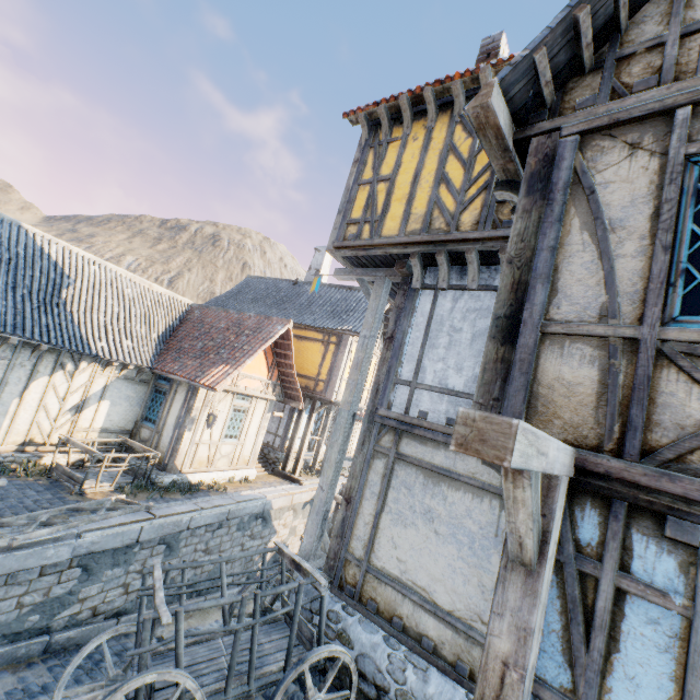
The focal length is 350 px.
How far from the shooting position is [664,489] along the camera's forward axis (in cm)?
214

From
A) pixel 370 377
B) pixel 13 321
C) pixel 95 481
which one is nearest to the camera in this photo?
pixel 13 321

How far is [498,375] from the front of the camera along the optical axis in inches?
119

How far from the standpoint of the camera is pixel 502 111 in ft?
11.0

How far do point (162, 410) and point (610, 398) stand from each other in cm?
1241

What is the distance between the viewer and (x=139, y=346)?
11.9 m

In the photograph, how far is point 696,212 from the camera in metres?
2.48

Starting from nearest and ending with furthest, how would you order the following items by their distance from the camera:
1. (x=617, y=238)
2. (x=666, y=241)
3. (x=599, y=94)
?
(x=666, y=241)
(x=617, y=238)
(x=599, y=94)

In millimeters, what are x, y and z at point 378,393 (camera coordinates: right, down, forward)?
(542, 808, 6547)

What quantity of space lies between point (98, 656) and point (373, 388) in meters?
7.89

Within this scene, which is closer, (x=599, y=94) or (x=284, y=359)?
(x=599, y=94)

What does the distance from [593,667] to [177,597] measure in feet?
35.3

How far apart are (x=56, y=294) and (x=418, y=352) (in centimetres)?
1071

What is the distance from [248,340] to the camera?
41.0ft

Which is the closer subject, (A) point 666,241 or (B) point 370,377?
(A) point 666,241

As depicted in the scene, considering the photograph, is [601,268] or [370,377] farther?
[370,377]

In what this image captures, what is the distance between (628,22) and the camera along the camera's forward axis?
10.4ft

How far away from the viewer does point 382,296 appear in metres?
7.19

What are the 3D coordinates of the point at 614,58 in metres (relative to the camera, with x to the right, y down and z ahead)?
(2.40, -2.65, 3.18)

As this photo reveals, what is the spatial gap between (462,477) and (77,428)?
11.3 m

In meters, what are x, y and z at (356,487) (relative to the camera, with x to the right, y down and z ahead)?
(0.11, 2.46, 6.27)

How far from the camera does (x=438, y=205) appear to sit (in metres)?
5.99

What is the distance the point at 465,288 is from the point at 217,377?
26.7 feet
